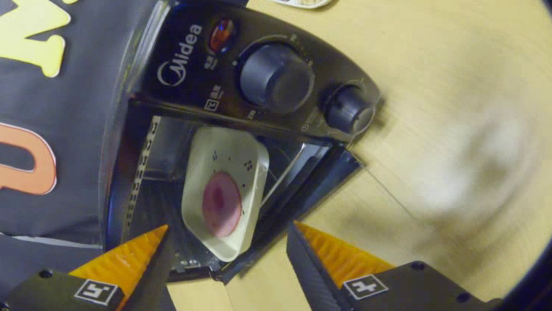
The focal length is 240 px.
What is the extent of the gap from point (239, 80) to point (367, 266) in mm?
116

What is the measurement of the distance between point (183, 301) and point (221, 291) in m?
0.227

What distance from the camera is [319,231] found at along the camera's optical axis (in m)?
0.135

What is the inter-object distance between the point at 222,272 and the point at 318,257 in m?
0.253

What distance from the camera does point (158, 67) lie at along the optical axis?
7.8cm

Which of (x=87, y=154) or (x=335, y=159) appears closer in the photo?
(x=335, y=159)

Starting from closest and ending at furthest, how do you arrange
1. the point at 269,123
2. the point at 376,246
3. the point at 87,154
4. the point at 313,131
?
the point at 269,123, the point at 313,131, the point at 376,246, the point at 87,154

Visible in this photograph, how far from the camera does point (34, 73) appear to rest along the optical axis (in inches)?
10.72

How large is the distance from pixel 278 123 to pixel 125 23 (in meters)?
0.445

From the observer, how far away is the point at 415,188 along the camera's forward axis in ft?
0.606

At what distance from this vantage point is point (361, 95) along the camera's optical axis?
15.1 centimetres

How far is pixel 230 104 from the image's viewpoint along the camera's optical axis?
0.361ft

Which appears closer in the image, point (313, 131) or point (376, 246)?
point (313, 131)

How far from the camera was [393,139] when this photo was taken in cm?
20.4

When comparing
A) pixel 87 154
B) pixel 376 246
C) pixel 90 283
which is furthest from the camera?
pixel 87 154

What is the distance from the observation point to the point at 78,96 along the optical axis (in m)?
0.363

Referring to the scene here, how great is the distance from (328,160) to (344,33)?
0.553ft

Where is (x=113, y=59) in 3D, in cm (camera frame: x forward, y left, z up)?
(36.7, 32.7, 22.5)

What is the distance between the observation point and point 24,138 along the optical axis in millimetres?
323

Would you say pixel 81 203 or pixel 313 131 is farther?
pixel 81 203

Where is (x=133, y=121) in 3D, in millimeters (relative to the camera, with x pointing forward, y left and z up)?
(90, 62, 17)

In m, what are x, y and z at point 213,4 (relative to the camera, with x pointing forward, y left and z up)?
(0.073, 0.021, 0.067)

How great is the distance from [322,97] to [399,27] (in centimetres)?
15.1
